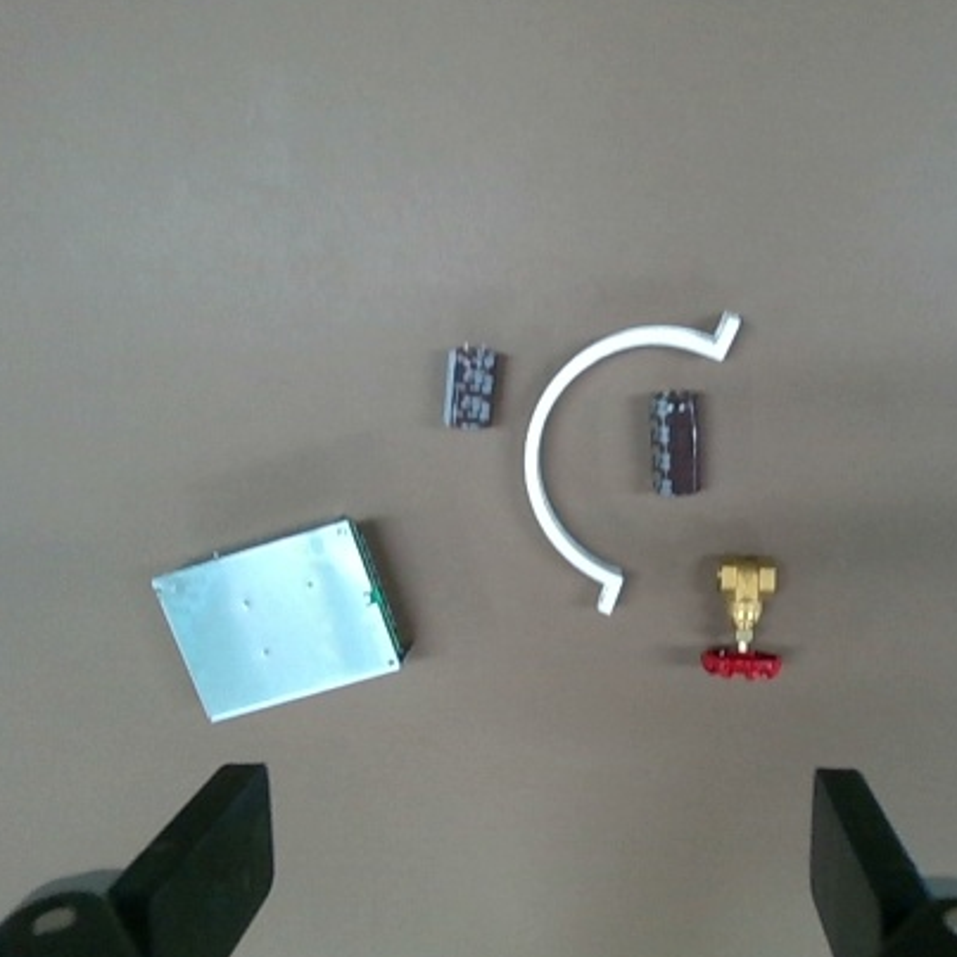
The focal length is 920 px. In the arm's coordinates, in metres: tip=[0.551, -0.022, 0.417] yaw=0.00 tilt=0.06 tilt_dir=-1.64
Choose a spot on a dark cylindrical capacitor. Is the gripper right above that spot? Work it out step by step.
Dark cylindrical capacitor: at (673, 407)
Where the gripper would land: (586, 468)
Gap right in the picture ≈ 0.053 m
Gap up in the picture ≈ 0.041 m
Picture right, in the arm's axes = (cos(yaw), sin(yaw)) = (cos(0.00), sin(0.00)) = (1.000, 0.000)
Picture up, in the arm's axes = (-sin(yaw), cos(yaw)) = (0.000, 1.000)
Move = gap right × picture right + gap up × picture up = 0.053 × (1.000, 0.000) + 0.041 × (0.000, 1.000) = (0.053, 0.041) m
Goal = tip + move = (0.551, -0.022) + (0.053, 0.041) = (0.604, 0.019) m
Length of the move = √(0.053² + 0.041²) = 0.067 m
Lined up (within 0.02 m)? 0.067 ≥ 0.02, so no
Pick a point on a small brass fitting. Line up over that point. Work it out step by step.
Small brass fitting: at (746, 578)
Where the gripper would land: (586, 468)
Gap right in the picture ≈ 0.099 m
Gap up in the picture ≈ -0.067 m
Picture right, in the arm's axes = (cos(yaw), sin(yaw)) = (cos(0.00), sin(0.00)) = (1.000, 0.000)
Picture up, in the arm's axes = (-sin(yaw), cos(yaw)) = (0.000, 1.000)
Move = gap right × picture right + gap up × picture up = 0.099 × (1.000, 0.000) + (-0.067) × (0.000, 1.000) = (0.099, -0.067) m
Goal = tip + move = (0.551, -0.022) + (0.099, -0.067) = (0.650, -0.089) m
Length of the move = √(0.099² + (-0.067)²) = 0.120 m
Lined up already (within 0.02 m)? 0.120 ≥ 0.02, so no
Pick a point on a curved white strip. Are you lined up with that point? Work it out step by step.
Curved white strip: at (689, 340)
Where the gripper would land: (586, 468)
Gap right in the picture ≈ 0.063 m
Gap up in the picture ≈ 0.080 m
Picture right, in the arm's axes = (cos(yaw), sin(yaw)) = (cos(0.00), sin(0.00)) = (1.000, 0.000)
Picture up, in the arm's axes = (-sin(yaw), cos(yaw)) = (0.000, 1.000)
Move = gap right × picture right + gap up × picture up = 0.063 × (1.000, 0.000) + 0.080 × (0.000, 1.000) = (0.063, 0.080) m
Goal = tip + move = (0.551, -0.022) + (0.063, 0.080) = (0.614, 0.058) m
Length of the move = √(0.063² + 0.080²) = 0.102 m
Lined up (within 0.02 m)? 0.102 ≥ 0.02, so no
